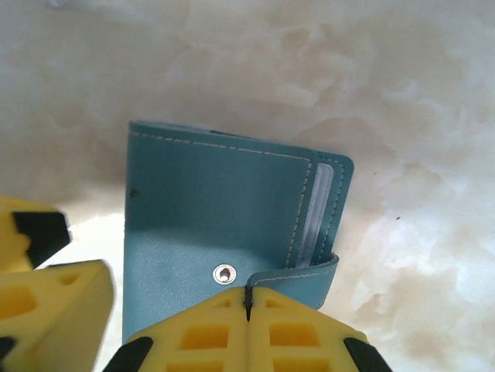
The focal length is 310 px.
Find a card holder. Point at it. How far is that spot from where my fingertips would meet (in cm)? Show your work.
Where the fingertips would meet: pixel (249, 304), depth ≈ 9.3 cm
Card holder: pixel (251, 205), depth ≈ 11.2 cm
Ahead = object depth − fingertip depth = 11.2 − 9.3 = 1.9 cm
Right of the fingertips ≈ 0.1 cm
Down from the fingertips ≈ -2.9 cm
Distance = √(ahead² + right² + down²) = √(1.9² + 0.1² + (-2.9)²) = 3.5 cm
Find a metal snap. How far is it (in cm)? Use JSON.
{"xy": [224, 273], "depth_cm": 12.0}
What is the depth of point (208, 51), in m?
0.110
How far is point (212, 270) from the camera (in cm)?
11.9
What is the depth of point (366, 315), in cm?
14.9
